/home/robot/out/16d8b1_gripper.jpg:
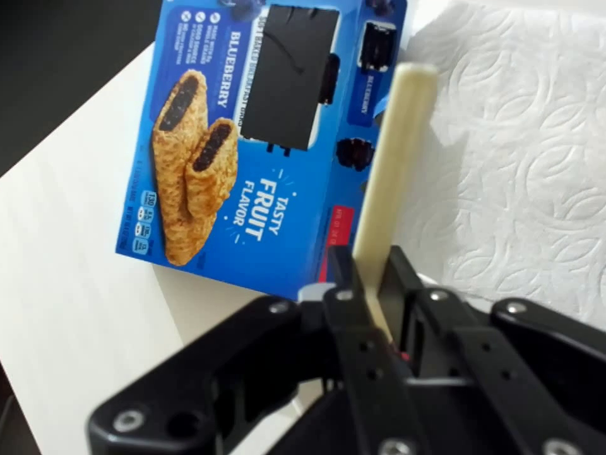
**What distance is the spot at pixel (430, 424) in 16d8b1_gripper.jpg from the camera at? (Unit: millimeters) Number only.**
86

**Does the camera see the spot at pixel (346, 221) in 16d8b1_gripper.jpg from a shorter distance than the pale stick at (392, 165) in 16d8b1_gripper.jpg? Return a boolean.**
false

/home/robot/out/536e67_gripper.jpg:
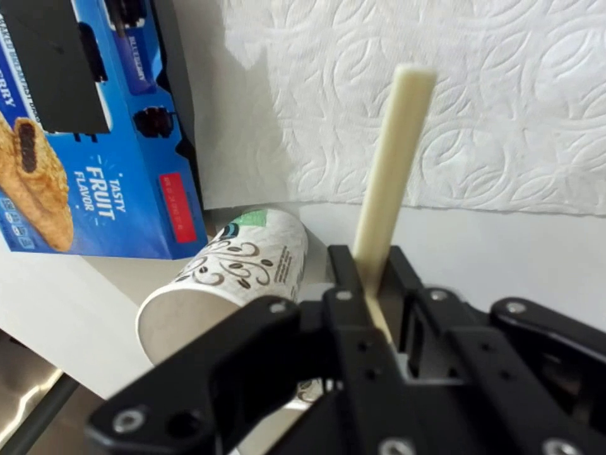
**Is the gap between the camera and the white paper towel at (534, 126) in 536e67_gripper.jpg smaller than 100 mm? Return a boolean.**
false

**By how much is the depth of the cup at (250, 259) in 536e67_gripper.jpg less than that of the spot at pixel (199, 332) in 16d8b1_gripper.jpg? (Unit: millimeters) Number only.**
91

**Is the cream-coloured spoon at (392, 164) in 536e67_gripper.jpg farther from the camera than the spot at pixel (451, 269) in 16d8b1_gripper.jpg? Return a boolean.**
false

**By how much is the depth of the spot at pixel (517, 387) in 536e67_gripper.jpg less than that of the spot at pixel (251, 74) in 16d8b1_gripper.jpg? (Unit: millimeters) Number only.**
210

